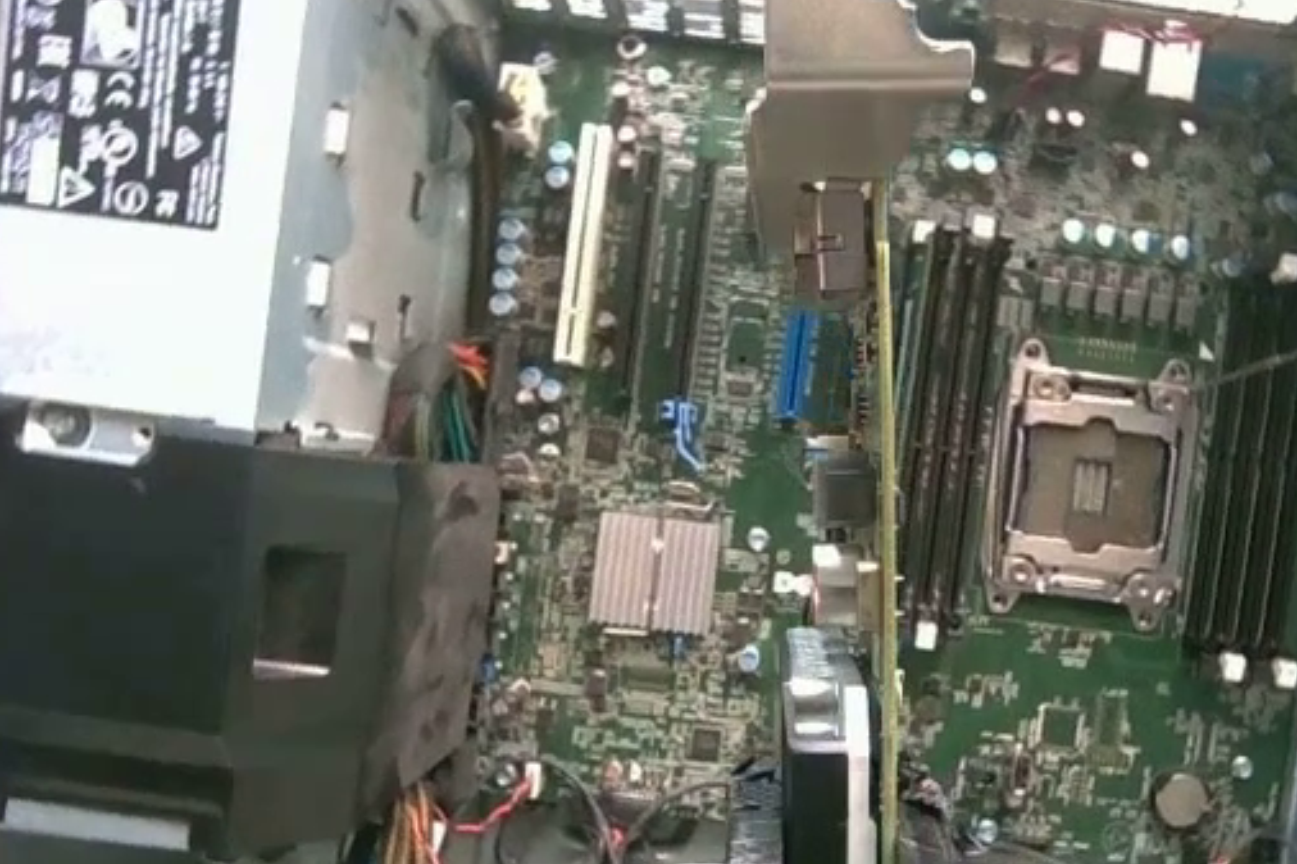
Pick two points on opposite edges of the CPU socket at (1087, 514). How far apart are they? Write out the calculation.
Real size ≈ 8.4 cm
Edges: (1077, 598), (1104, 374)
Size in the image = √((1104 - 1077)² + (598 - 374)²) = 226 px
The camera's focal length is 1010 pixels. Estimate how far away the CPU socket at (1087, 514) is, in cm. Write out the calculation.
Depth = focal length × real size / size in the image = 1010 × 8.4 / 226 = 37.5 cm
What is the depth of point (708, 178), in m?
0.367
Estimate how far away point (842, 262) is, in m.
0.138
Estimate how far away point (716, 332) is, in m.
0.375
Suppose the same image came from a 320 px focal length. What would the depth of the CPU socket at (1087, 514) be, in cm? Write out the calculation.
Depth = focal length × real size / size in the image = 320 × 8.4 / 226 = 11.9 cm
